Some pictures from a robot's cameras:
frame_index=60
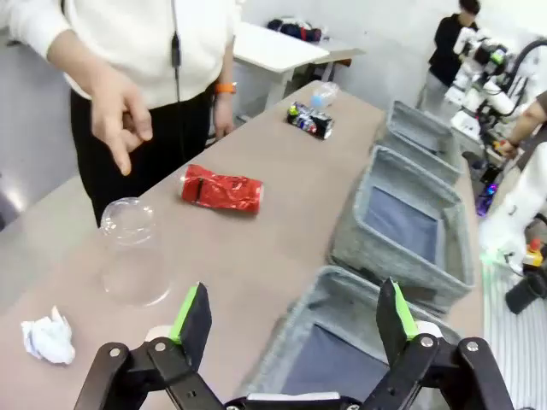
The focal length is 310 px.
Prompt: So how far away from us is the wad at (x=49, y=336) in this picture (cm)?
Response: Around 23.5 centimeters.

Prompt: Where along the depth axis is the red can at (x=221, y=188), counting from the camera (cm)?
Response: Around 44.9 centimeters.

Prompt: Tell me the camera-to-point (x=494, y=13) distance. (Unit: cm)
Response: Around 205.8 centimeters.

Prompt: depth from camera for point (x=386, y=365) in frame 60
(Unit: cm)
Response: Around 34.2 centimeters.

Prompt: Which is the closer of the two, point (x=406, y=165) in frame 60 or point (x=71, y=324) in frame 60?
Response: Point (x=71, y=324) in frame 60.

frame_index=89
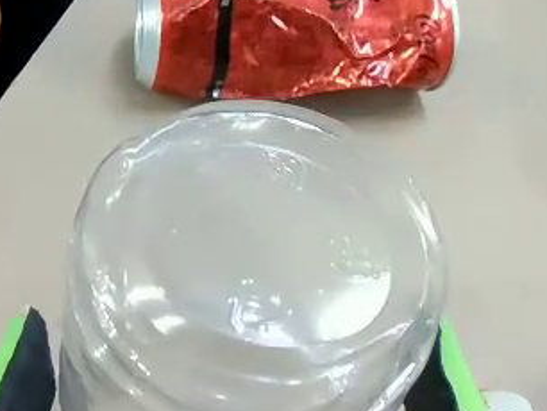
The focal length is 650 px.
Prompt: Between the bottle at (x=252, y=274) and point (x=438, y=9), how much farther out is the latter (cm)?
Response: Around 12.9 centimeters.

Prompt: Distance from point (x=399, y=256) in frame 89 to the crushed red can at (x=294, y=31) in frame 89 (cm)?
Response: Around 13.6 centimeters.

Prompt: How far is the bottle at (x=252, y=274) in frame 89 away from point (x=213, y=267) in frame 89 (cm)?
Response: Around 0.7 centimeters.

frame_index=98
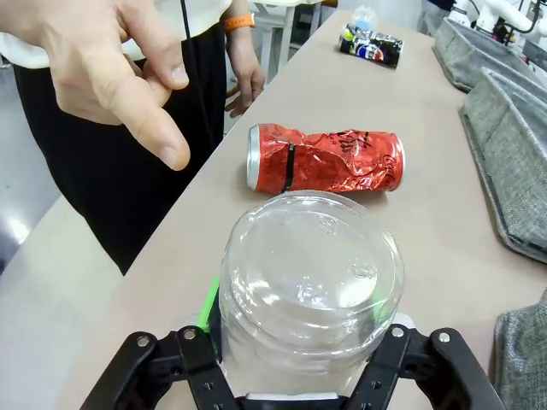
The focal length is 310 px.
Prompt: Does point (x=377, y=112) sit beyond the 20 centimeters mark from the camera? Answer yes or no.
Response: Yes.

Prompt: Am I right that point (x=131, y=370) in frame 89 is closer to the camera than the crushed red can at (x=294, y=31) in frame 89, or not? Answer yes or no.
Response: Yes.

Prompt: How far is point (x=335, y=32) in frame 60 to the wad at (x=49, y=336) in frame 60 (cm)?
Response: Around 355.0 centimeters.

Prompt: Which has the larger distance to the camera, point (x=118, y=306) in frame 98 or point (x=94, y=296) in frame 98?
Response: Point (x=94, y=296) in frame 98.

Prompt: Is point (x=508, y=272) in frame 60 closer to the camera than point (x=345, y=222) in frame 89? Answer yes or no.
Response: No.

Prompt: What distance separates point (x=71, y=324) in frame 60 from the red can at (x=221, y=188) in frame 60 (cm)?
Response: Around 27.8 centimeters.

